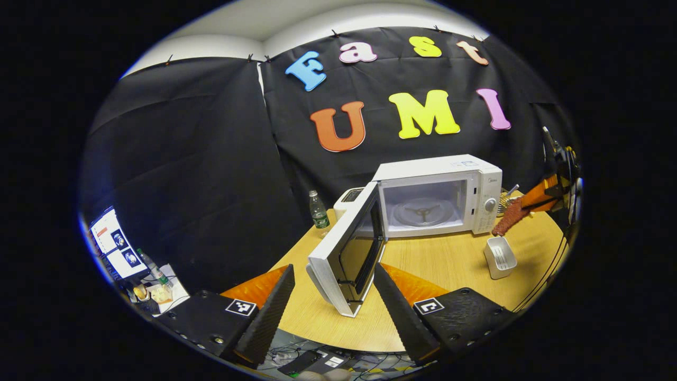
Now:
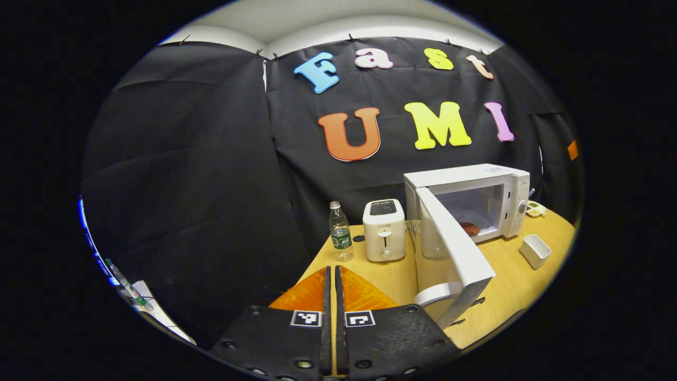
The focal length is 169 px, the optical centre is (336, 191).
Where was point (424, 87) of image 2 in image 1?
[410, 77]
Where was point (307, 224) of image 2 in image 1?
[306, 206]
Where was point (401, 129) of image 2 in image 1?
[386, 120]
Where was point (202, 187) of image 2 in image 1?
[217, 182]
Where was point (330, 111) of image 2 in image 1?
[320, 108]
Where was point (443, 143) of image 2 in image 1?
[428, 131]
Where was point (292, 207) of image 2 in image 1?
[293, 192]
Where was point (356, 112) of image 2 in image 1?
[343, 107]
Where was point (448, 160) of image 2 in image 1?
[435, 148]
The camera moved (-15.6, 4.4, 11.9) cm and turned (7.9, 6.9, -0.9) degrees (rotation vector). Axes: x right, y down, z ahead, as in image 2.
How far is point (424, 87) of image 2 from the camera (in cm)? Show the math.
Same point in image 1: (410, 77)
Lens distortion: too large to triangulate
Estimated depth ~ 66.4 cm
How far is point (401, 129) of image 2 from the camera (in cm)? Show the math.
Same point in image 1: (386, 120)
Lens distortion: too large to triangulate
Estimated depth ~ 74.3 cm
